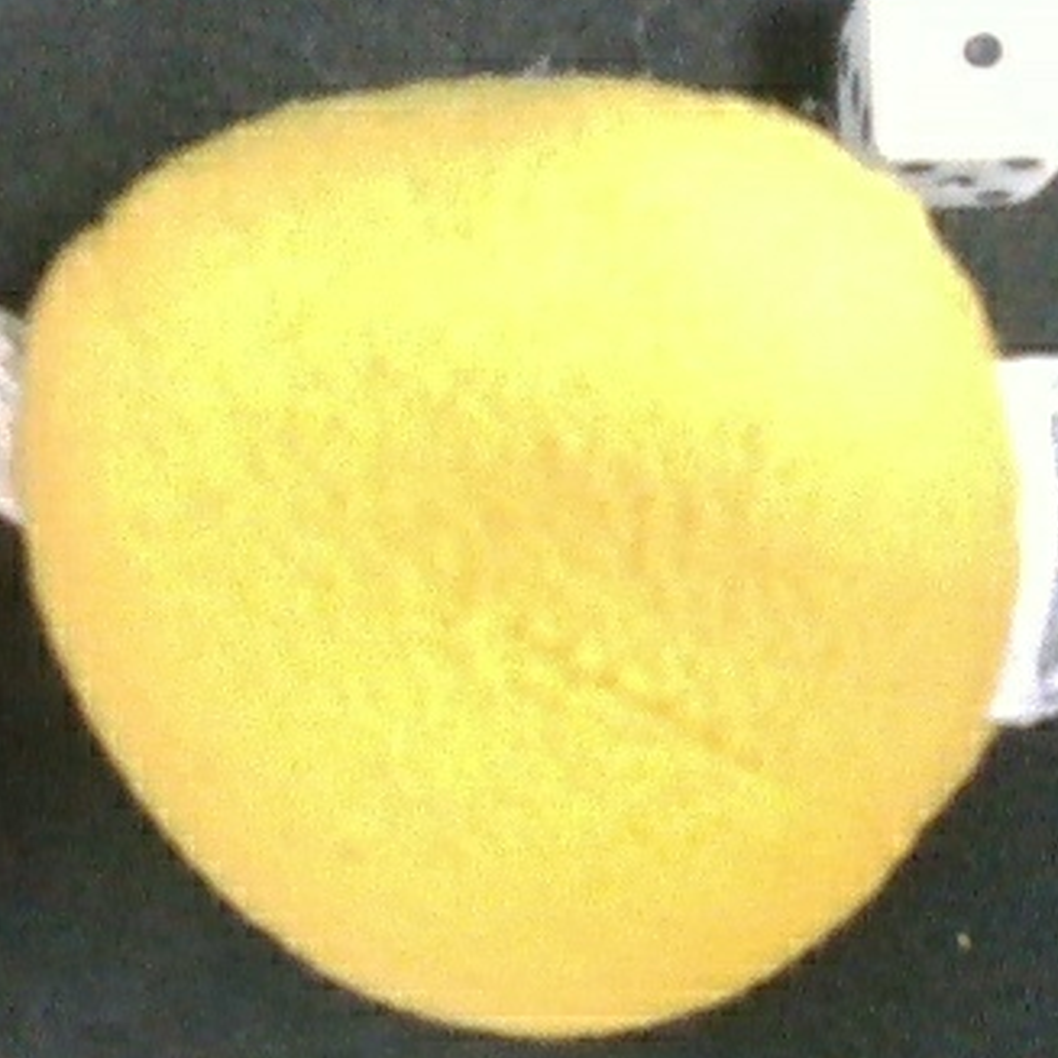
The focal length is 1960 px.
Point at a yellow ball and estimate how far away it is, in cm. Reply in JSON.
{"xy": [522, 473], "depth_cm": 10.9}
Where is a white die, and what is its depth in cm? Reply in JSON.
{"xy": [959, 43], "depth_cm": 15.4}
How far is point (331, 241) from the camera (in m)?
0.114
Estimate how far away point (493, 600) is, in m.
0.109
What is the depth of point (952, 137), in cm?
15.4
